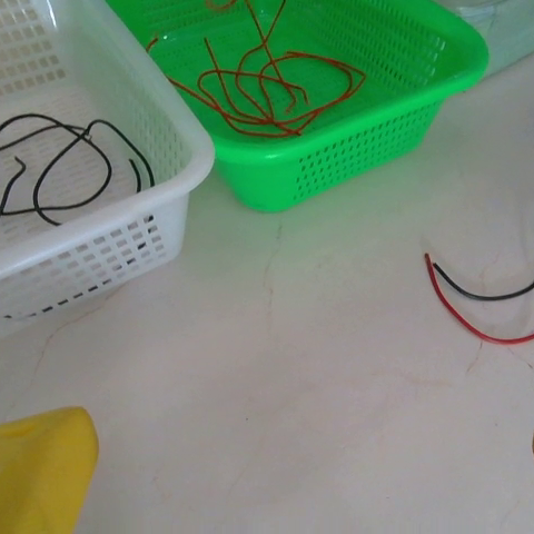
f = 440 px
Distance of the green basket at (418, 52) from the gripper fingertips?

The green basket at (418, 52) is 407 mm away.

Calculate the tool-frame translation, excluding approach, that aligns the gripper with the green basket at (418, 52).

Move 101 mm to the right and 76 mm up.

